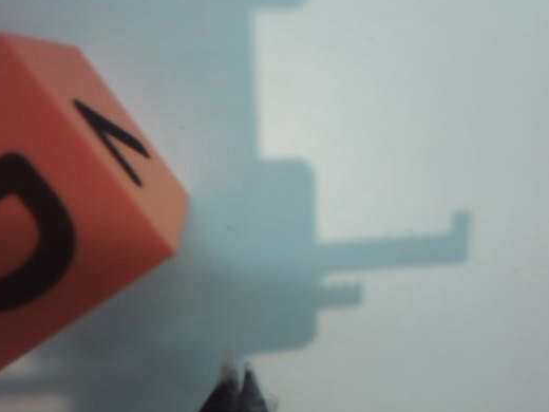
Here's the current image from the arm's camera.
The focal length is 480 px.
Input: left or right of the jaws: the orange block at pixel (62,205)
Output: To grasp the orange block at pixel (62,205), the jaws have to slide left.
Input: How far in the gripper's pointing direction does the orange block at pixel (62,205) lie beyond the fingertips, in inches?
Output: The along-axis distance from the fingertips to the orange block at pixel (62,205) works out to 0.6 in.
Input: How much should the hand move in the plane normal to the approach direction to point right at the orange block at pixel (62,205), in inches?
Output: The sideways and vertical offset from the gripper's axis to the orange block at pixel (62,205) is 1.3 in left and 1.2 in up.
